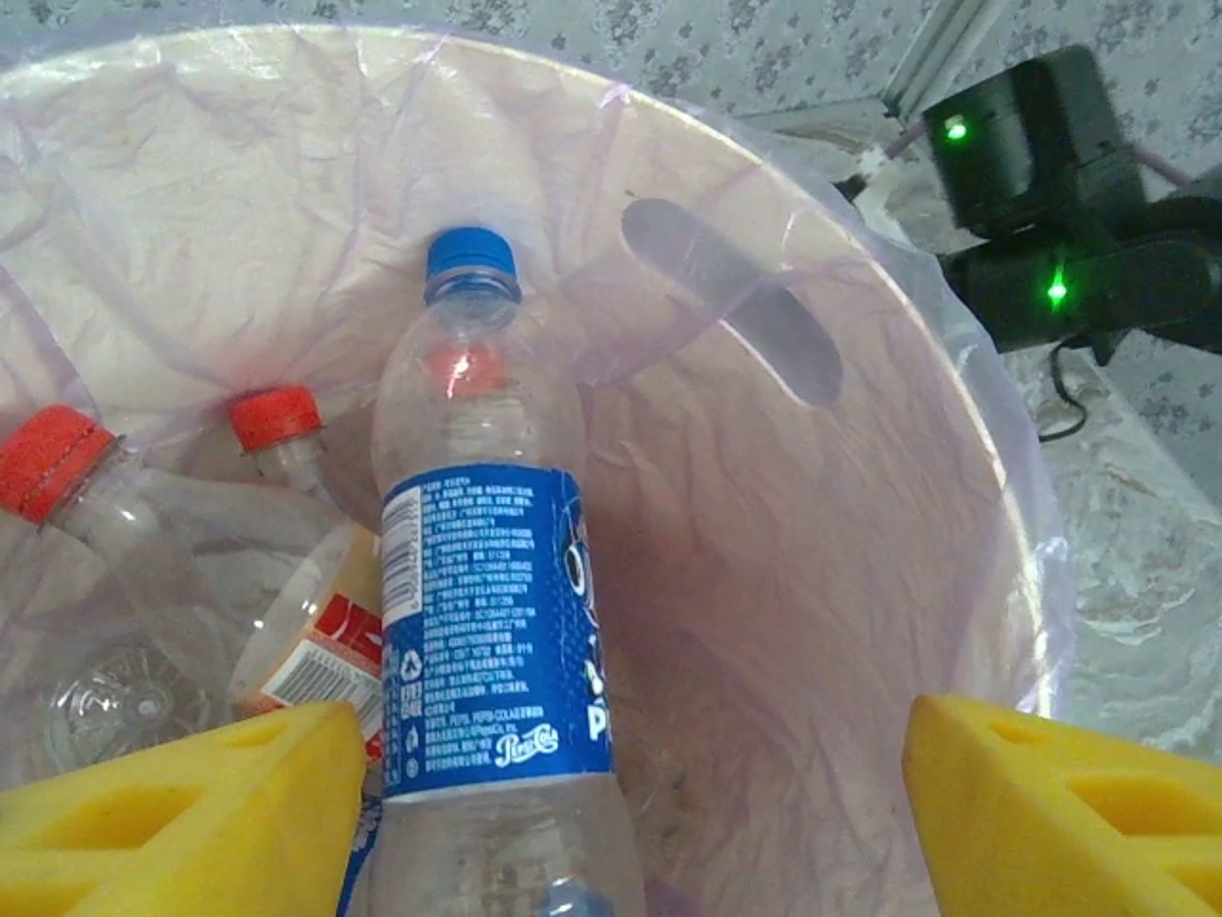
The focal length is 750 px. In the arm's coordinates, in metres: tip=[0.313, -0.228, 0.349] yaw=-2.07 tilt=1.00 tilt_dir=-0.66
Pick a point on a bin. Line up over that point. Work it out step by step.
Bin: at (821, 595)
Spot straight below the gripper: (539, 809)
Error right in the image: about 0.089 m
Error up in the image: about 0.065 m
Image right, in the arm's axes = (cos(yaw), sin(yaw)) = (cos(-2.07), sin(-2.07)) = (-0.479, -0.878)
Image up, in the arm's axes = (-sin(yaw), cos(yaw)) = (0.878, -0.479)
Move = error right * image right + error up * image up = 0.089 * (-0.479, -0.878) + 0.065 * (0.878, -0.479) = (0.014, -0.109) m
Target = tip + move = (0.313, -0.228) + (0.014, -0.109) = (0.327, -0.337) m
Distance to move = sqrt(0.014^2 + (-0.109)^2) = 0.110 m
Already lined up (within 0.02 m)? 0.110 >= 0.02, so no
